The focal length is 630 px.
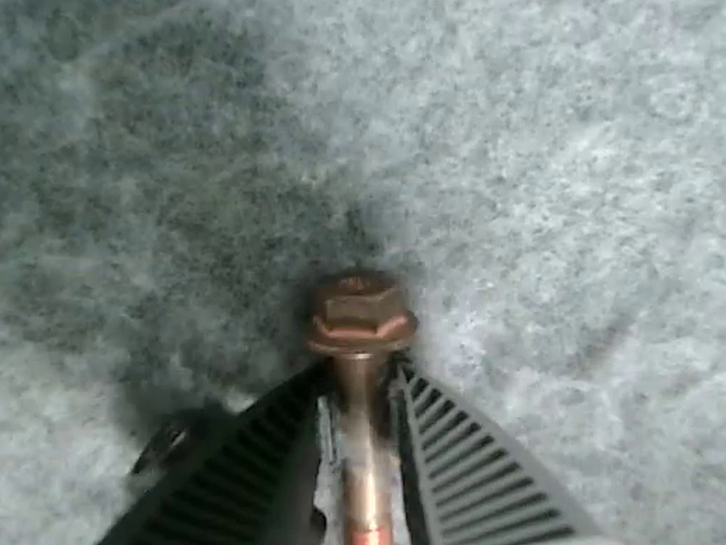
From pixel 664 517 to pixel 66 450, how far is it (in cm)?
12.1

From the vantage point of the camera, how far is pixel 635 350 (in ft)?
0.403

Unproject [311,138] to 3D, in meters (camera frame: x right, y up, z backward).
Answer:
(-0.009, 0.023, -0.108)

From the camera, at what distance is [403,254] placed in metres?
0.114

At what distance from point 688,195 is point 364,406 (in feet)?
0.234

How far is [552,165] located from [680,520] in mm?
82

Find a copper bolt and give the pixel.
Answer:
(360,319)

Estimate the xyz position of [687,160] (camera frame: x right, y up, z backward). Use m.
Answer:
(0.059, 0.020, -0.116)

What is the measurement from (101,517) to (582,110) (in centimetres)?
11.6

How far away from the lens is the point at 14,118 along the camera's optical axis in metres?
0.103

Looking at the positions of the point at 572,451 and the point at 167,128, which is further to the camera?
the point at 572,451

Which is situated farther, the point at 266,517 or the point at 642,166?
the point at 642,166

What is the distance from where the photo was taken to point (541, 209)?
115mm

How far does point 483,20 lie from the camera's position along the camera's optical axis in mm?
107

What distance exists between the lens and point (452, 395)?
10.4 cm

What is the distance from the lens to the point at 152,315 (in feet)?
0.368

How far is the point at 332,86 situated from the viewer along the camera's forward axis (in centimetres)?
10.7
